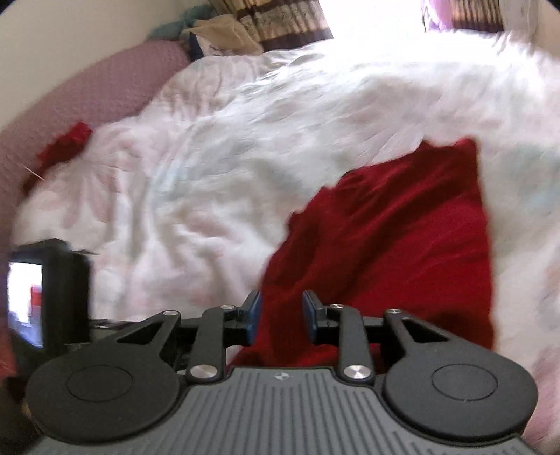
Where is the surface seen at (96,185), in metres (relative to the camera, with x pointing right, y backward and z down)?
(-0.453, -0.517, -0.118)

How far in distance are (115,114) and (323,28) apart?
1.39 metres

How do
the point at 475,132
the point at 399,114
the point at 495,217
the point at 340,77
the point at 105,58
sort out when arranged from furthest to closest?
the point at 105,58
the point at 340,77
the point at 399,114
the point at 475,132
the point at 495,217

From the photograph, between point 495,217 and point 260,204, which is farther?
point 260,204

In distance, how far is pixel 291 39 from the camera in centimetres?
136.8

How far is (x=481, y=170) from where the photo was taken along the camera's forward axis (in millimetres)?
270

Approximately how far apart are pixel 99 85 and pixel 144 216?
86.6cm

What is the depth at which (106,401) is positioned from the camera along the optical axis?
1.51 inches

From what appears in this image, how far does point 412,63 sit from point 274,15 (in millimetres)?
1198

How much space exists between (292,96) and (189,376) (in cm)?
71.7

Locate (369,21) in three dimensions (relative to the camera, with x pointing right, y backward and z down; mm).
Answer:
(721, -1457, -1701)

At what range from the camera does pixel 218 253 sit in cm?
32.8

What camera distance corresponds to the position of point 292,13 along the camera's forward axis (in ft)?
4.07

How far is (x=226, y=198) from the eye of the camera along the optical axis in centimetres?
43.2

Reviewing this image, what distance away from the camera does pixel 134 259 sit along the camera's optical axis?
40.8 cm

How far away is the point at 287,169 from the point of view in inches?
16.52

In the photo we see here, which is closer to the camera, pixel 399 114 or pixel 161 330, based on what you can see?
pixel 161 330

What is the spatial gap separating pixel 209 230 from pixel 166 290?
0.389ft

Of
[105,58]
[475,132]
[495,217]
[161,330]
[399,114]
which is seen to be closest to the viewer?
[161,330]

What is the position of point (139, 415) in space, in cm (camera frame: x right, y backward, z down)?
(-2.9, -3.7, 3.7)

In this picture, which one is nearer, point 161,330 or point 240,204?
point 161,330

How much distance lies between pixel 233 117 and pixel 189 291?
0.57 metres

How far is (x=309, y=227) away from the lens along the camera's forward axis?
0.934ft
